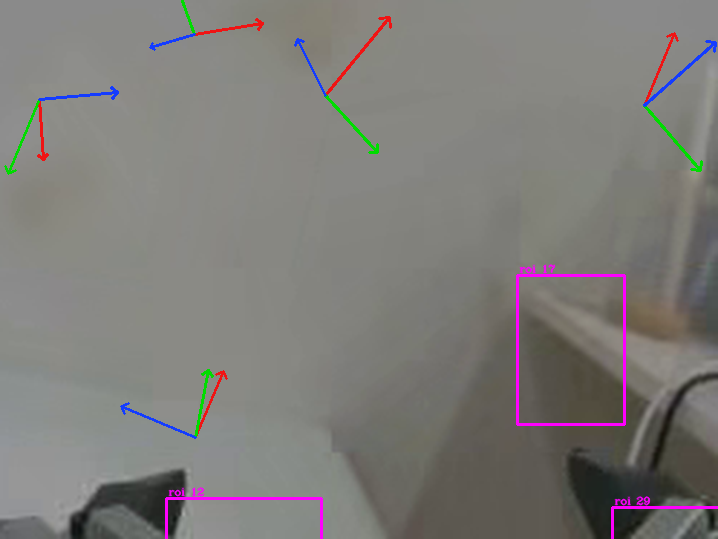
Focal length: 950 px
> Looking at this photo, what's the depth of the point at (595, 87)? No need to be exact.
768 millimeters
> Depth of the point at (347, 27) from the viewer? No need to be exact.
712 millimeters
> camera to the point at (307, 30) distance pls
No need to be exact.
706 millimeters
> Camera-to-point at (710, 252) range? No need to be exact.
723 millimeters
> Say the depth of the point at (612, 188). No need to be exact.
795 millimeters
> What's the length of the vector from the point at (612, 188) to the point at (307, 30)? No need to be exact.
287 millimeters
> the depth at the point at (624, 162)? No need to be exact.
792 millimeters
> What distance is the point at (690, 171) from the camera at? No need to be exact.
738 millimeters
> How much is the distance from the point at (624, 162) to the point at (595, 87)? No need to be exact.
69 millimeters
